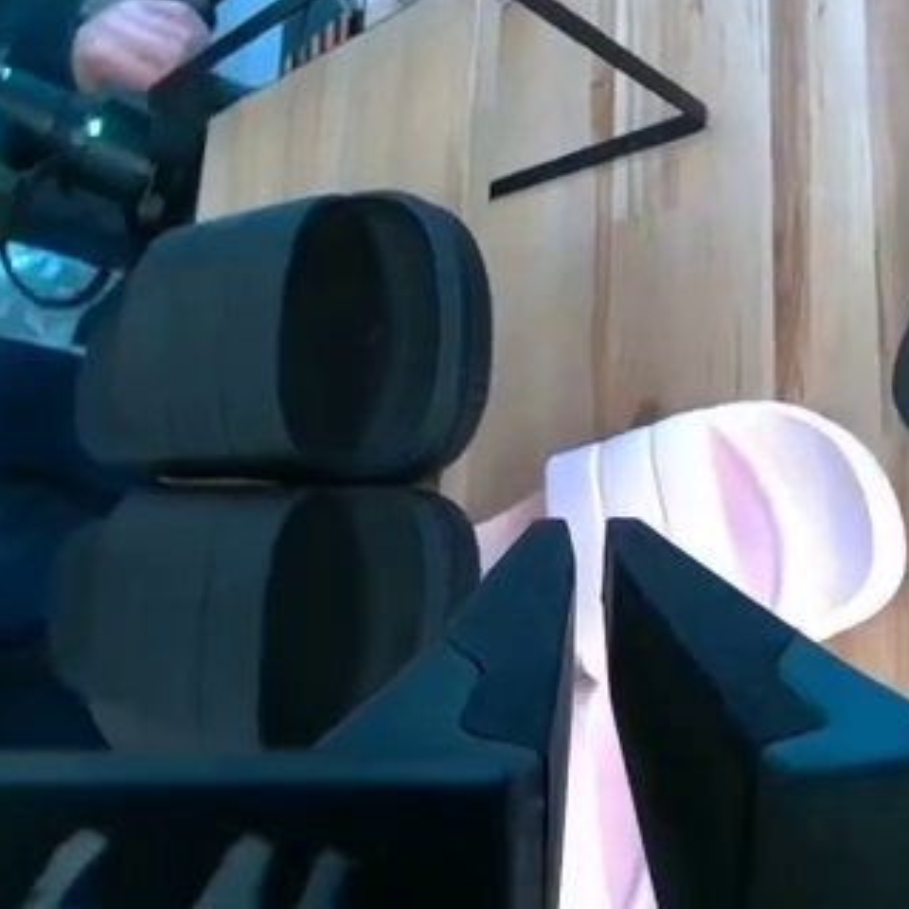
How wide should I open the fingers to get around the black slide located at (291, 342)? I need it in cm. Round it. Around 9 centimeters across.
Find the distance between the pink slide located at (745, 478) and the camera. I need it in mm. Roughly 356 millimeters from the viewpoint.
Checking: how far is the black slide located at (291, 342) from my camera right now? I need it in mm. Around 288 millimeters.
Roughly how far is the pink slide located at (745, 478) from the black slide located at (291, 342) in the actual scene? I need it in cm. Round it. Straight line: 18 centimeters.
